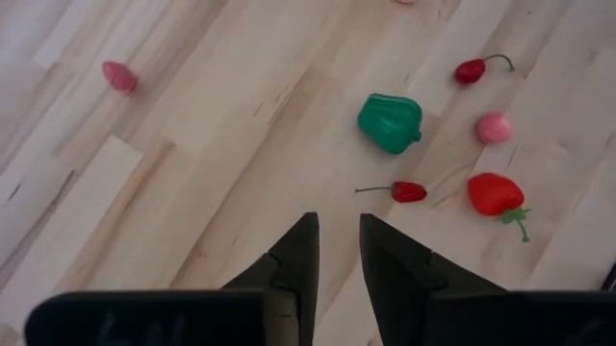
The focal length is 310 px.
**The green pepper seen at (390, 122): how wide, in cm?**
5.5 cm

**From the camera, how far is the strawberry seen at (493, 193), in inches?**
10.3 in

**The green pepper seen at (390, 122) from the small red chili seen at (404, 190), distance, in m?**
0.066 m

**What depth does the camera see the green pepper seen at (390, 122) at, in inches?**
10.2 in

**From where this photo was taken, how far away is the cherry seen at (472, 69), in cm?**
28.6 cm

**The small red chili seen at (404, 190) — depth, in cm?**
28.4 cm

